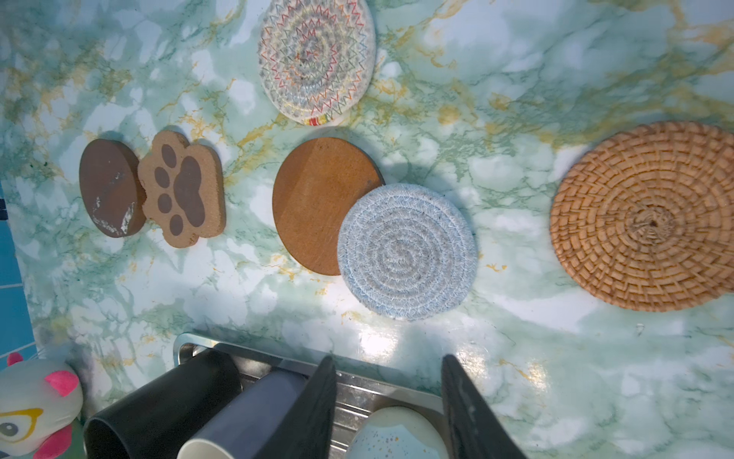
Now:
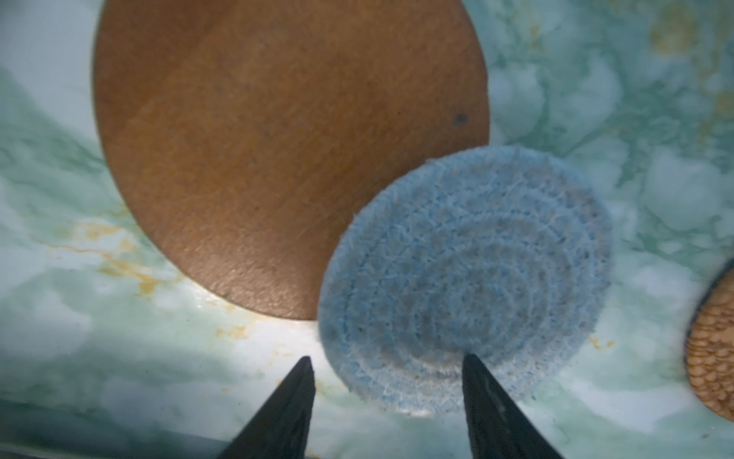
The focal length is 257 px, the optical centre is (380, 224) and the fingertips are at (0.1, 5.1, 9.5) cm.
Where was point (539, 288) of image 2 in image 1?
[426, 238]
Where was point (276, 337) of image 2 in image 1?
[336, 291]
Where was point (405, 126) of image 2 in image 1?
[352, 190]
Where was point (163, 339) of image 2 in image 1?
[298, 299]
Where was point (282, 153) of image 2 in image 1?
[320, 212]
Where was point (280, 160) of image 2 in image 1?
[319, 214]
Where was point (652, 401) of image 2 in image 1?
[563, 305]
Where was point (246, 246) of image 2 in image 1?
[315, 248]
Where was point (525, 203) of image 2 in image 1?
[397, 203]
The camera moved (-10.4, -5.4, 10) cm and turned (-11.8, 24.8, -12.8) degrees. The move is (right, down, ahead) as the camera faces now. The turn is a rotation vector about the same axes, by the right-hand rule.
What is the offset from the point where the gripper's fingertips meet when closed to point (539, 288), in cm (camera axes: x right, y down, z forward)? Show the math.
Same point in image 1: (426, 238)
Lens distortion: small
Without the rotation = (426, 238) rotated by (11.8, -24.8, 12.8) degrees = (315, 181)
Parallax in x = 315 - 539 = -224 px
Pixels from centre = 315 - 380 = -65 px
Depth = (focal length · move right - pixels from centre · move ahead) / parallax = (257 · (-10.4) - (-65) · 10) / (-224) = (-2672.8 - (-650)) / (-224) = -2022.8 / (-224) = 9.0 cm
Right of the camera = (x - centre x) · depth / focal length = (539 - 380) · 9.0 / 257 = 5.6 cm
Down from the camera = (y - centre y) · depth / focal length = (288 - 224) · 9.0 / 257 = 2.2 cm
Offset = (right, down, depth) - fingertips = (5.6, 2.2, 9.0) - (0.1, 5.1, 9.5) = (5.5, -2.9, -0.5) cm
Between the fingers? no
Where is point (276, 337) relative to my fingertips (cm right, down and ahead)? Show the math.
Same point in image 1: (336, 291)
Lens distortion: small
Without the rotation = (336, 291) rotated by (11.8, -24.8, 12.8) degrees = (196, 217)
Parallax in y = 217 - 337 = -120 px
Pixels from centre = 217 - 224 = -7 px
Depth = (focal length · move down - pixels from centre · move ahead) / parallax = (257 · (-5.4) - (-7) · 10) / (-120) = (-1387.8 - (-70)) / (-120) = -1317.8 / (-120) = 11.0 cm
Right of the camera ≈ -4.5 cm
Down from the camera ≈ 4.5 cm
Offset = (right, down, depth) - fingertips = (-4.5, 4.5, 11.0) - (0.1, 5.1, 9.5) = (-4.6, -0.6, 1.5) cm
Between the fingers? no
